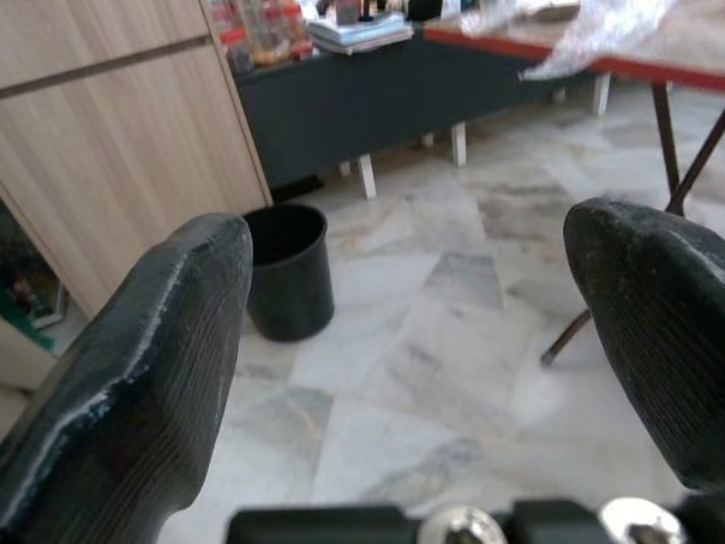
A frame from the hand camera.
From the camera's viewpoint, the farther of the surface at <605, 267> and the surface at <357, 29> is the surface at <357, 29>.
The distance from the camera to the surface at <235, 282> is 3.4 in.
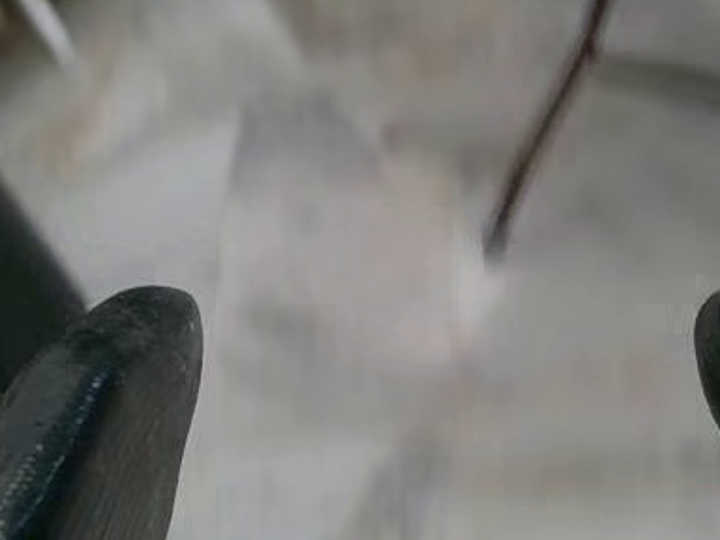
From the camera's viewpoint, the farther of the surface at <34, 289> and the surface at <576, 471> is the surface at <34, 289>.
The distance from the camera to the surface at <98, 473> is 2.5 in.
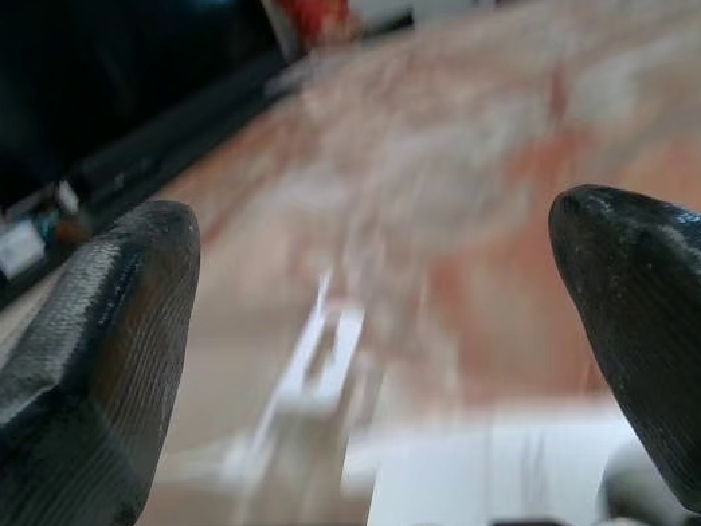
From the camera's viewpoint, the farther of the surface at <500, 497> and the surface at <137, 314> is the surface at <500, 497>.
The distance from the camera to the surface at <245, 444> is 8.1 in.
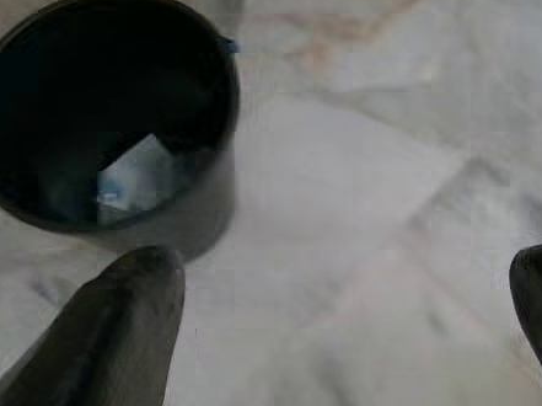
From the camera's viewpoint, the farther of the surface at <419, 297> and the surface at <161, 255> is the surface at <419, 297>.
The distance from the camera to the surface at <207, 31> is 22.1 in.
